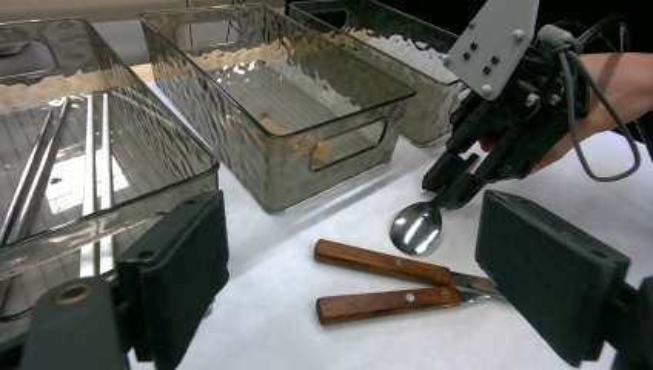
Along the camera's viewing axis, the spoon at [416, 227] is 27.1 centimeters out.
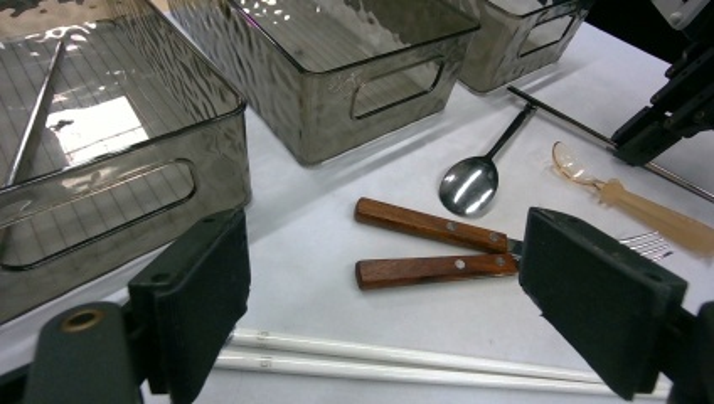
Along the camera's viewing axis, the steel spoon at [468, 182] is 26.0 centimeters out.
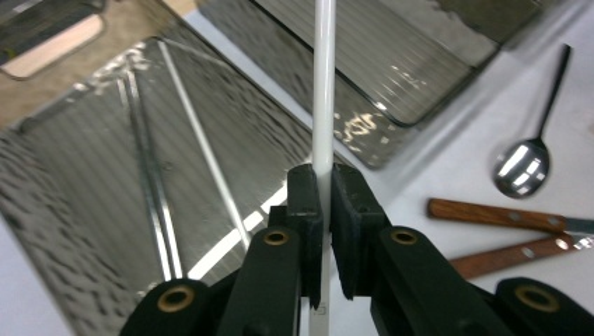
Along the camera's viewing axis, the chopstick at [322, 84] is 8.7 centimeters out.
